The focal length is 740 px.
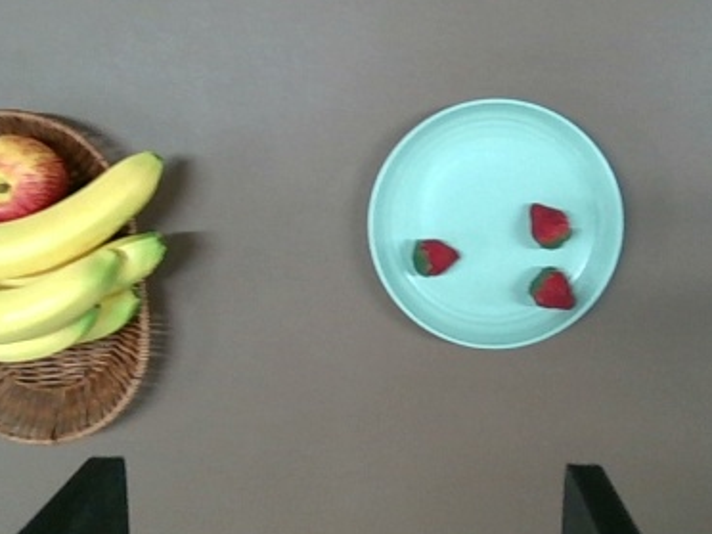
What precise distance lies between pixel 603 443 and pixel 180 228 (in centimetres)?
40.2

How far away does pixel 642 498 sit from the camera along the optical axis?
2.082 feet

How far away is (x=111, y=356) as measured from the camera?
649 mm

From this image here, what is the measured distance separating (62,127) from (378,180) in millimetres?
253

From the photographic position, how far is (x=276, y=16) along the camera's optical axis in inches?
23.25

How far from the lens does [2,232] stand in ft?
1.83

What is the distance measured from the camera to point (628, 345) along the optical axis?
61.1cm

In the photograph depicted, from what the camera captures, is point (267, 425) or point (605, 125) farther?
point (267, 425)

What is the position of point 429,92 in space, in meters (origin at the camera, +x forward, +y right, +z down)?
(0.590, 0.060, -0.141)

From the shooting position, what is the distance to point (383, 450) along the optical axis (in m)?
0.65

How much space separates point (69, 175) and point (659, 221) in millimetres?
480

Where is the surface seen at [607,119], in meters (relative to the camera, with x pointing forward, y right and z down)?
(0.578, 0.202, -0.118)

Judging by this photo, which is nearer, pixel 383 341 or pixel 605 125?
pixel 605 125

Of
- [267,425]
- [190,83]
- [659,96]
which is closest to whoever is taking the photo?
[659,96]

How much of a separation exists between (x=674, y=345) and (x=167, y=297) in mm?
429

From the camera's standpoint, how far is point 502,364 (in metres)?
0.62

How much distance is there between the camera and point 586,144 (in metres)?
0.56

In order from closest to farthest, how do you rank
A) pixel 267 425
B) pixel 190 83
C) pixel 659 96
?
pixel 659 96 < pixel 190 83 < pixel 267 425

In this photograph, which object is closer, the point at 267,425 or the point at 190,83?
the point at 190,83

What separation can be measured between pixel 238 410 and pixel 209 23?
1.074 ft

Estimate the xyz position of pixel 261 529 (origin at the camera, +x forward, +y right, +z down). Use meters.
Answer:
(0.677, -0.083, 0.233)

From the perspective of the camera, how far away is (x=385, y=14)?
22.89 inches

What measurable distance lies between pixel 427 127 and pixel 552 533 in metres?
0.37
